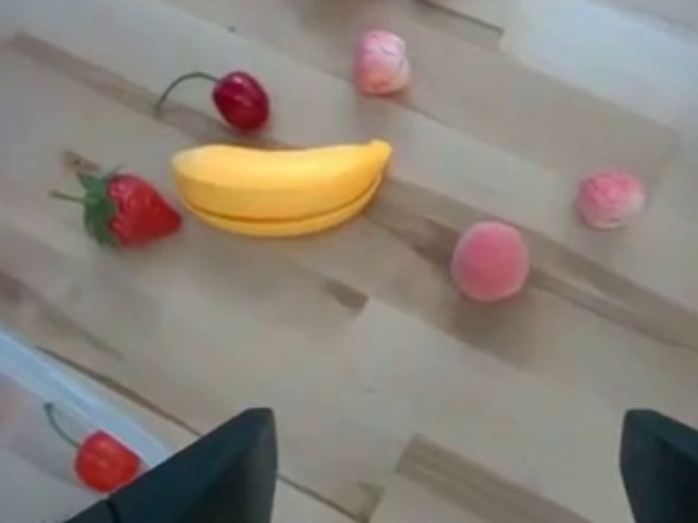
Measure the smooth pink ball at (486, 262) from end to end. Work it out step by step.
Actual size ≈ 3.1 cm
Endpoints: (451, 262), (528, 262)
Apparent size = 528 - 451 = 77 px
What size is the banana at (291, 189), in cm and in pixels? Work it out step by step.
Actual size ≈ 8.5 cm
Endpoints: (181, 192), (379, 187)
Apparent size = √((379 - 181)² + (192 - 187)²) = 198 px
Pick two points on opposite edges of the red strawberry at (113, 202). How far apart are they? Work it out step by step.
Actual size ≈ 4.1 cm
Endpoints: (84, 173), (152, 241)
Apparent size = √((152 - 84)² + (241 - 173)²) = 96 px
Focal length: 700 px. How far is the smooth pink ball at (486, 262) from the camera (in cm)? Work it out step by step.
Distance from the camera = focal length × actual size / apparent size = 700 × 3.1 / 77 = 28.2 cm
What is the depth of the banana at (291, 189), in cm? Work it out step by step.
Distance from the camera = focal length × actual size / apparent size = 700 × 8.5 / 198 = 30.1 cm
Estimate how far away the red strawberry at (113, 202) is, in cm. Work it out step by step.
Distance from the camera = focal length × actual size / apparent size = 700 × 4.1 / 96 = 29.9 cm
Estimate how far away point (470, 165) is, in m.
0.318
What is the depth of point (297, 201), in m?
0.290
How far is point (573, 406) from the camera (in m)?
0.293
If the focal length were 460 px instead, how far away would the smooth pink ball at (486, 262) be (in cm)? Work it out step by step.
Distance from the camera = focal length × actual size / apparent size = 460 × 3.1 / 77 = 18.5 cm
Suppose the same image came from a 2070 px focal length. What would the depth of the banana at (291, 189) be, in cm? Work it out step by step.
Distance from the camera = focal length × actual size / apparent size = 2070 × 8.5 / 198 = 88.9 cm
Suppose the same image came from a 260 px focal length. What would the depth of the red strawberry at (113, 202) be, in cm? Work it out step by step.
Distance from the camera = focal length × actual size / apparent size = 260 × 4.1 / 96 = 11.1 cm
